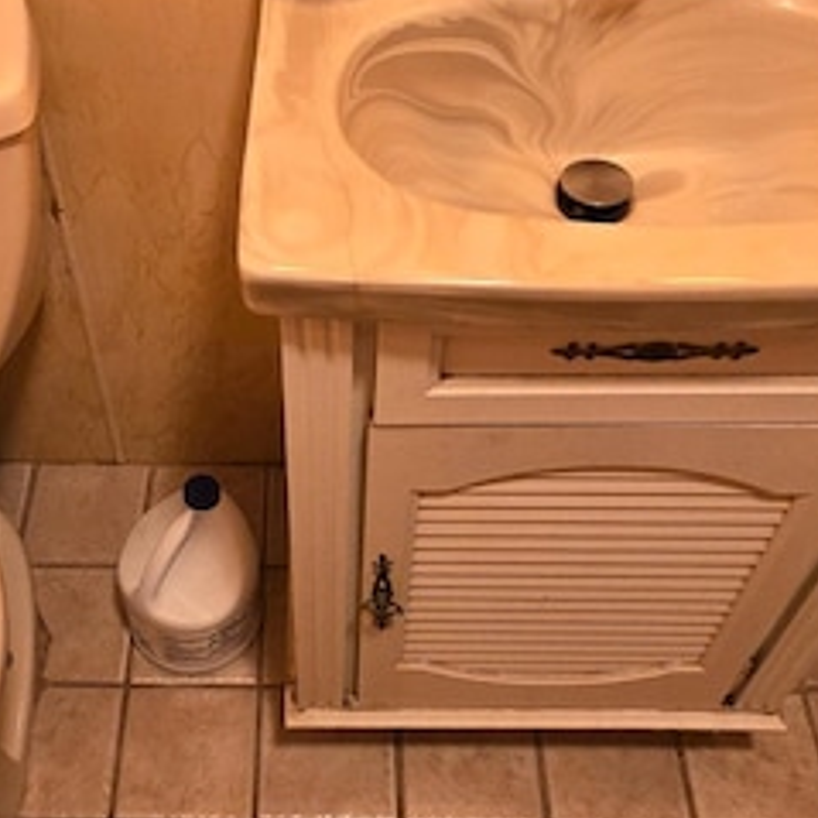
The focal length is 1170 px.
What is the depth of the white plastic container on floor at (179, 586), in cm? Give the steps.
Edge pixels: (193, 473), (192, 676)
Actual span ≈ 22.6 cm
Span in the image = √((193 − 192)² + (676 − 473)²) = 203 px
Distance = focal length × actual span / span in the image = 1170 × 22.6 / 203 = 130.3 cm
